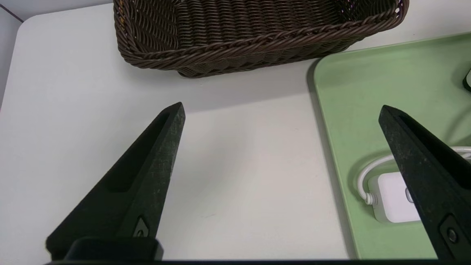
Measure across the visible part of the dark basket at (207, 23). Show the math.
Physical size ~ 28.3 cm
Edge pixels: (115, 24), (398, 24)
Apparent size = 398 - 115 = 283 px
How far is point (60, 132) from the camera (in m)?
0.344
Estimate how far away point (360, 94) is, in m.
0.333
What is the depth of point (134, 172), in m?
0.079
